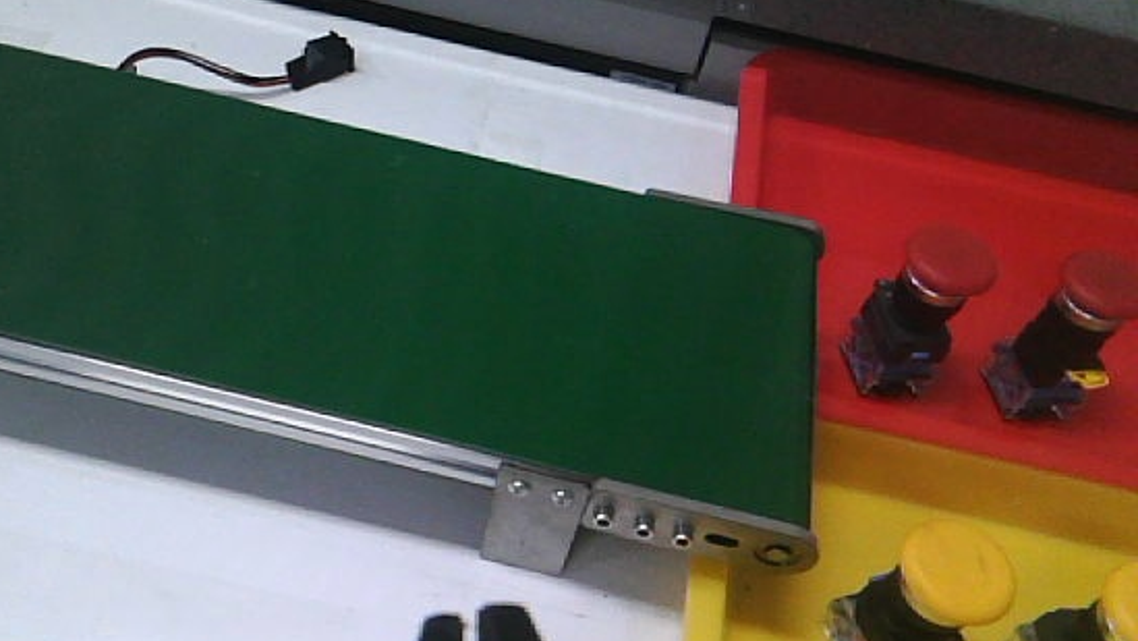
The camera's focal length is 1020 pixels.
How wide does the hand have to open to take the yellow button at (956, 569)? 1.4 inches
